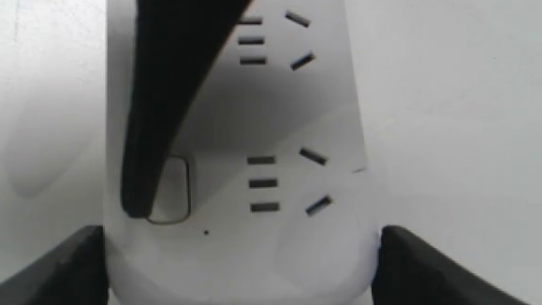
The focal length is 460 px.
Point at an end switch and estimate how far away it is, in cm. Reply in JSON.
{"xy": [175, 190], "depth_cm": 11.9}
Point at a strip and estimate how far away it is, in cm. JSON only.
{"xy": [252, 261], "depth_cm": 11.5}
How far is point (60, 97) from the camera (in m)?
0.16
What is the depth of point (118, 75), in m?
0.13
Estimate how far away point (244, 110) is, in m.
0.13
